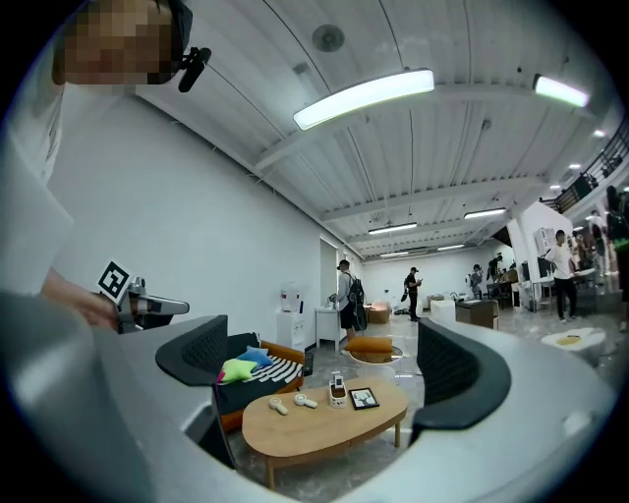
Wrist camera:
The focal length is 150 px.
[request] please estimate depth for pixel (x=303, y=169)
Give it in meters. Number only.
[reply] 2.08
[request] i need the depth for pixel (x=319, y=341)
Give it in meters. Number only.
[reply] 2.73
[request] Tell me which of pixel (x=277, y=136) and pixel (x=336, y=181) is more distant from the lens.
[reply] pixel (x=336, y=181)
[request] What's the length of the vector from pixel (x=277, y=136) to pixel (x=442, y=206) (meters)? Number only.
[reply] 3.71
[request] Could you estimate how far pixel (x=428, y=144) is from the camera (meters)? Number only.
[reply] 1.46
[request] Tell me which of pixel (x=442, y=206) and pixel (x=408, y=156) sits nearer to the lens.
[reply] pixel (x=408, y=156)
